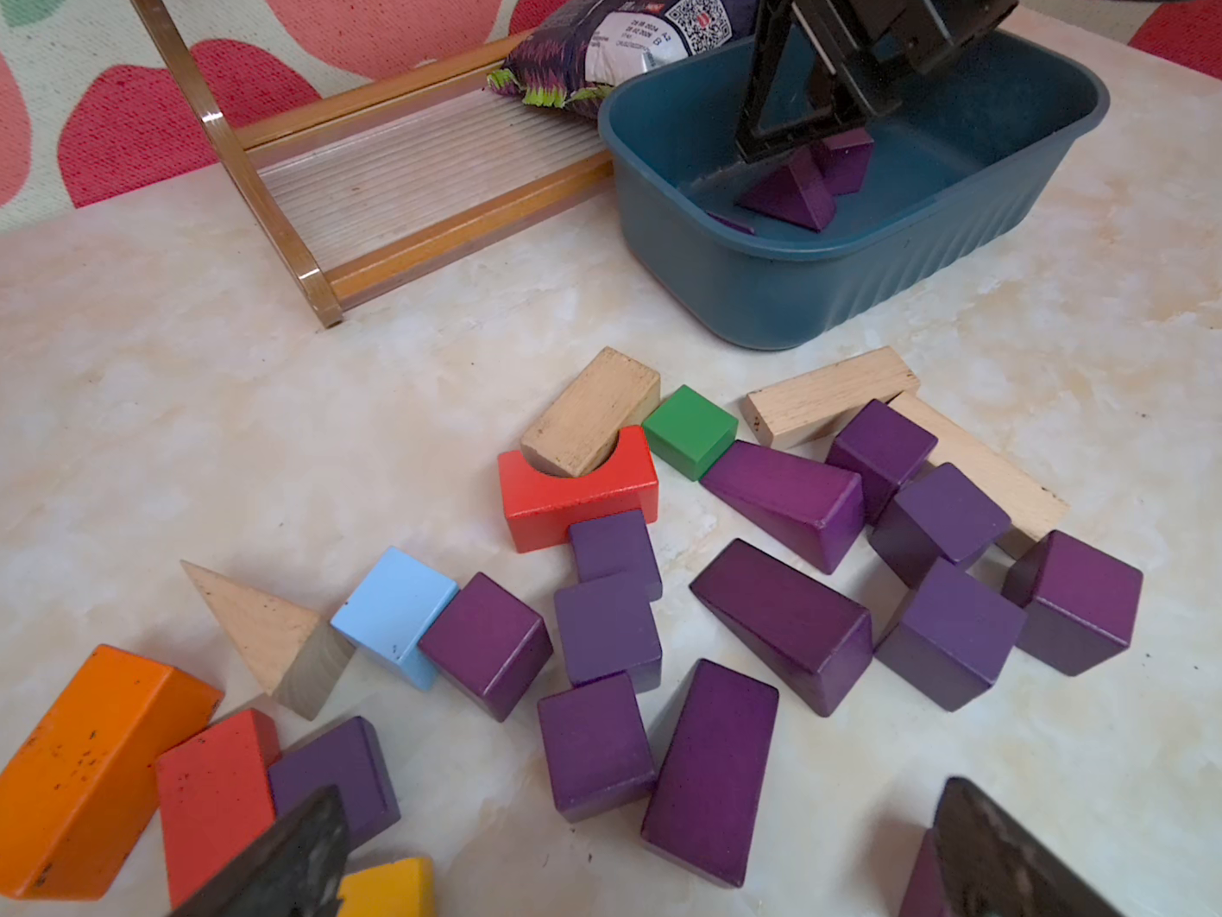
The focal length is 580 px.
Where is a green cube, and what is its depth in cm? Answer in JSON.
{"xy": [689, 430], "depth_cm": 24.4}
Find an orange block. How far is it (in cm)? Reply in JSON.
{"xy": [75, 780], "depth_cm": 16.3}
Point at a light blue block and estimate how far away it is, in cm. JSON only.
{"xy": [393, 617], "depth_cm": 18.7}
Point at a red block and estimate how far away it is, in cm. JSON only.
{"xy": [209, 798], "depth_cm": 17.2}
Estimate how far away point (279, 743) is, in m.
0.194
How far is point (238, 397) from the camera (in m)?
0.280
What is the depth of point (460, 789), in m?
0.187
